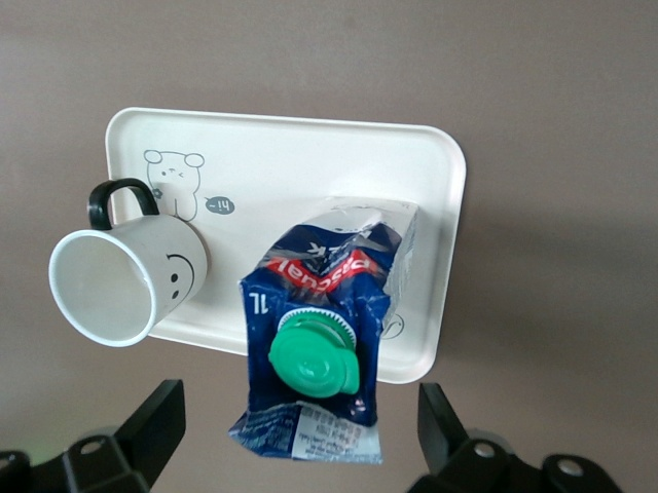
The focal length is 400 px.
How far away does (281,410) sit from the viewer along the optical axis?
161 mm

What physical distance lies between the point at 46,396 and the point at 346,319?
0.510m

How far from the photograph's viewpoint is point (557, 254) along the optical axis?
30.3cm

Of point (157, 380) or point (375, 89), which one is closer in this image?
point (375, 89)

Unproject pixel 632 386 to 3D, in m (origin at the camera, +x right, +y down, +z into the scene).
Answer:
(0.243, 0.112, 0.318)

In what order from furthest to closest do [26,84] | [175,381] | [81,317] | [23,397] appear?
[23,397], [26,84], [81,317], [175,381]

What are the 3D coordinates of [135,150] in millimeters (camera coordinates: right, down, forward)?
(-177, -88, 357)

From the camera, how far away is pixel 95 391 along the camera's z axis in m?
0.459

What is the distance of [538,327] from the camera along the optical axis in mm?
322

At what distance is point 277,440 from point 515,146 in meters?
0.253

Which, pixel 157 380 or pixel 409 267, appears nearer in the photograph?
pixel 409 267

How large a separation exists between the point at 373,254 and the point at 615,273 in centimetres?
22.9

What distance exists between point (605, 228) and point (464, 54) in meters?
0.163

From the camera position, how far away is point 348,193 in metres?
0.324

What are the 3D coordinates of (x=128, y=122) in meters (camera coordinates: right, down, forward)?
(-0.180, -0.111, 0.350)

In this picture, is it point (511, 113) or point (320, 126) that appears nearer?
point (511, 113)

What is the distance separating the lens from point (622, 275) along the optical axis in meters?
0.297

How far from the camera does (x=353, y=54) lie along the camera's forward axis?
11.65 inches

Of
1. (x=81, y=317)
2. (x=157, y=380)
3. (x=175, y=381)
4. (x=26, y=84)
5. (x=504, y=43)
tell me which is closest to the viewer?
(x=175, y=381)

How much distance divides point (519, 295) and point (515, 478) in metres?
0.243

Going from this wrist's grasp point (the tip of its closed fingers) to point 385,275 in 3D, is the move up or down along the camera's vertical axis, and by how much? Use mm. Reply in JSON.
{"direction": "up", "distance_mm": 48}

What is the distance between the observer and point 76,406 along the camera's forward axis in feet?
1.553

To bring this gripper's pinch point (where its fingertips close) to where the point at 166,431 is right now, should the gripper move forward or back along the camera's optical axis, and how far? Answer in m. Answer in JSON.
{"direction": "back", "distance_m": 0.030}

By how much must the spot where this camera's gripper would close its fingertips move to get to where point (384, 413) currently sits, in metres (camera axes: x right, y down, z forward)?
(0.061, 0.098, 0.215)

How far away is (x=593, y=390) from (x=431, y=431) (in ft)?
0.909

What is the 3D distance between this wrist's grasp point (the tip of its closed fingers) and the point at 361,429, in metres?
0.027

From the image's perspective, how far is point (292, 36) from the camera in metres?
0.302
